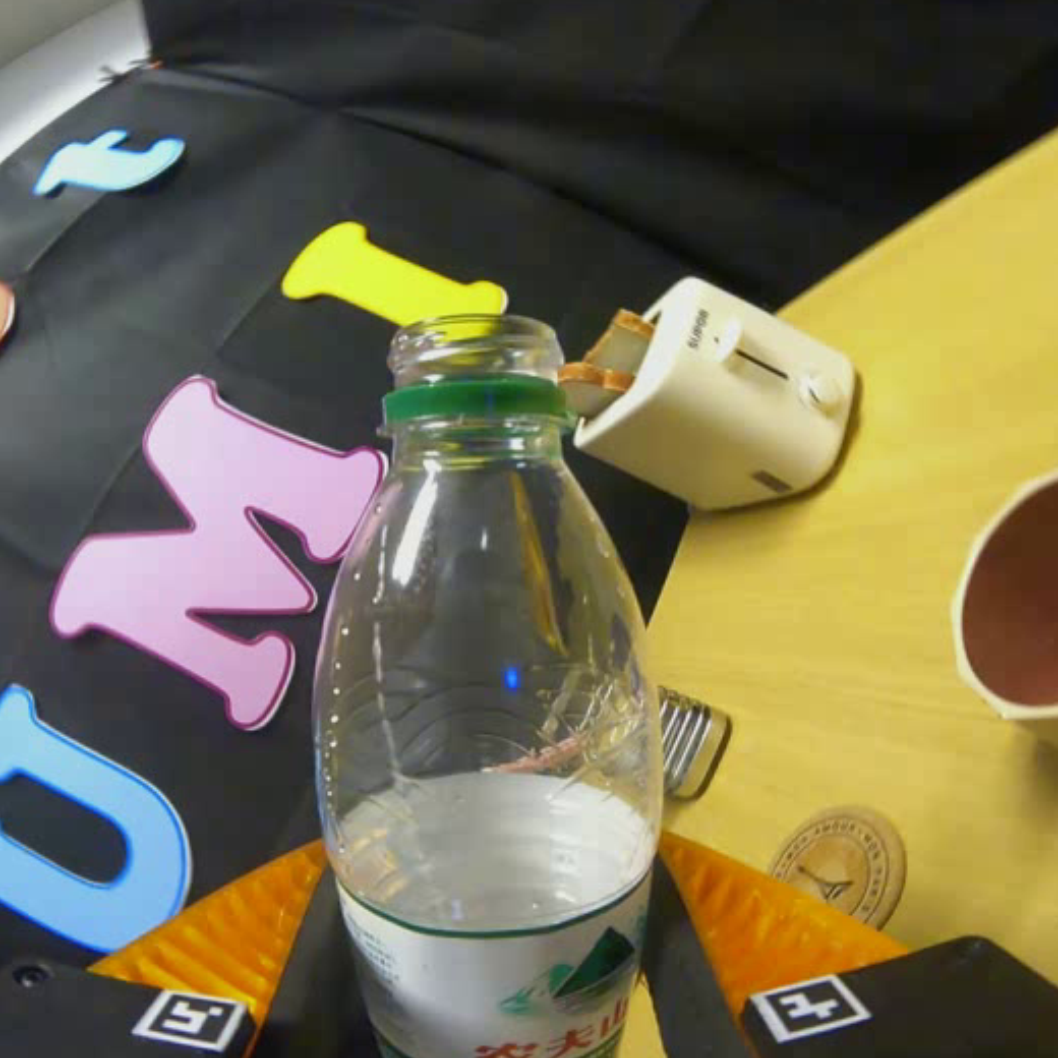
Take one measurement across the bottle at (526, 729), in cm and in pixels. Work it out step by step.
True span ≈ 5.5 cm
Edge pixels: (316, 738), (658, 725)
Span in the image = √((658 - 316)² + (738 - 725)²) = 342 px
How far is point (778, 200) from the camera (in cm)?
76.3
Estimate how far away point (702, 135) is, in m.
0.711
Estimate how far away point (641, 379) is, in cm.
45.1
